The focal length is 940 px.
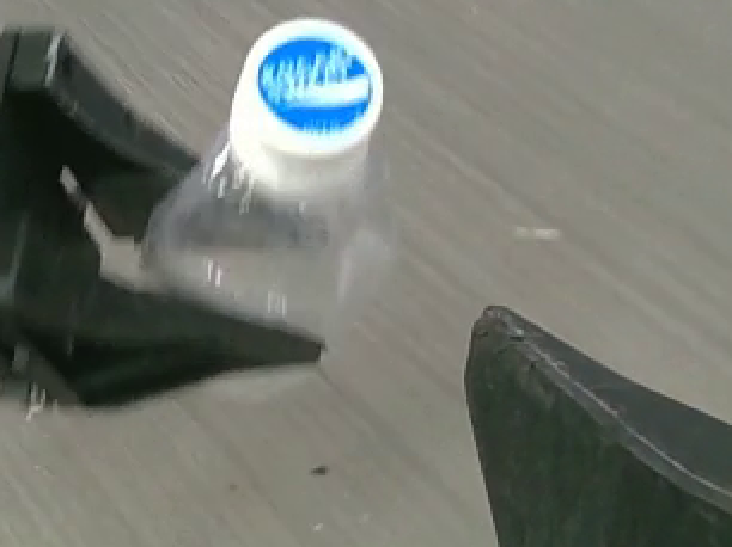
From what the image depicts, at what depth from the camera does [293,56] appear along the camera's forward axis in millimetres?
197

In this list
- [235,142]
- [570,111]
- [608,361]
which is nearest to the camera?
[235,142]

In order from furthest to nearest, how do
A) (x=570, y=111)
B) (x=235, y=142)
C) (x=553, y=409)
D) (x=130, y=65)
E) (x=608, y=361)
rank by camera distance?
(x=130, y=65) > (x=570, y=111) > (x=608, y=361) > (x=235, y=142) > (x=553, y=409)

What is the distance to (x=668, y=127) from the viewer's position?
1.867 ft

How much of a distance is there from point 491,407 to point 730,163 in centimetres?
46.1

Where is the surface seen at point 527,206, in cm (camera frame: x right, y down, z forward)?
(9.0, -3.9, 54.8)

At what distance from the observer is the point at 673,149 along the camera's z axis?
0.561 meters

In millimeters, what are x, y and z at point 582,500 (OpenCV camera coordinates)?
(23, 24, 106)

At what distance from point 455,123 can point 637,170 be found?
0.107 metres

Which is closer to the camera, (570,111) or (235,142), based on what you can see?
(235,142)

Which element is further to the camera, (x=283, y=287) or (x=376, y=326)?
(x=376, y=326)

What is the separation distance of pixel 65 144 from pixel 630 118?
394 millimetres

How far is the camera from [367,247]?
0.849 feet

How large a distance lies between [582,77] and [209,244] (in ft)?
1.302

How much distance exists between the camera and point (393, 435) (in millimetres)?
485

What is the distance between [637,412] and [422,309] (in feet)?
1.364

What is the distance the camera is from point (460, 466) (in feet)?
1.558

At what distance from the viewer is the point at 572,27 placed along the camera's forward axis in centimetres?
61.2

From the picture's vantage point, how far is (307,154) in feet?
0.643

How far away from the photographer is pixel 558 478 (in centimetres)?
11.3

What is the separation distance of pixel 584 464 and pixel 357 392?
395 millimetres

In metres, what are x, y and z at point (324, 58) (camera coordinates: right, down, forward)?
(-0.009, -0.046, 0.198)

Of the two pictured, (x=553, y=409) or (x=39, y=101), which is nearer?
(x=553, y=409)
